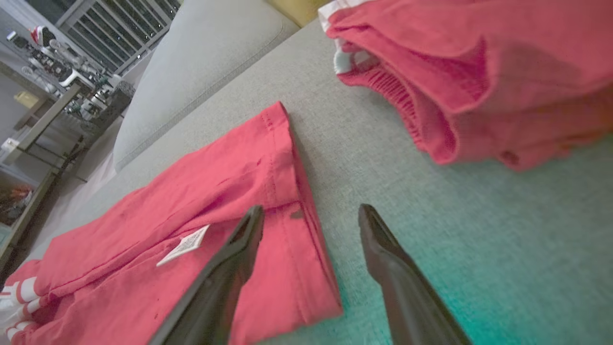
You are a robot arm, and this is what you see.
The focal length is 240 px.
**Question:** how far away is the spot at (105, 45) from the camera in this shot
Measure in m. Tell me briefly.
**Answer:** Measured from the camera, the spot at (105, 45) is 2.985 m away.

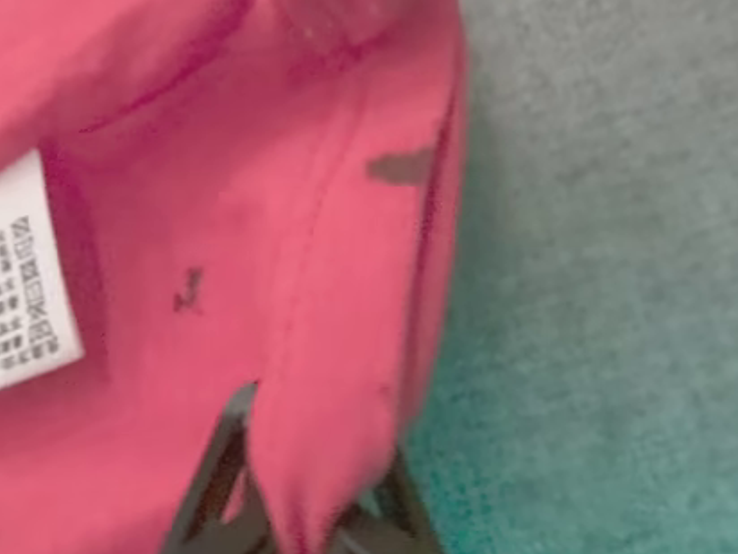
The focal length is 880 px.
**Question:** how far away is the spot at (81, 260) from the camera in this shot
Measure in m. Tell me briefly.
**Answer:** Measured from the camera, the spot at (81, 260) is 0.122 m away.

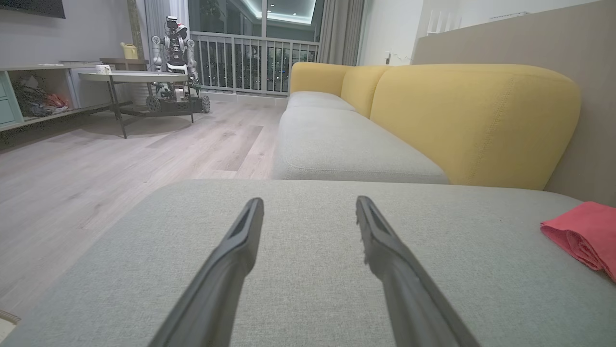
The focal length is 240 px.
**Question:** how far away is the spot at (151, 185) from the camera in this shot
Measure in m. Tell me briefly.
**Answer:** Measured from the camera, the spot at (151, 185) is 1.189 m away.

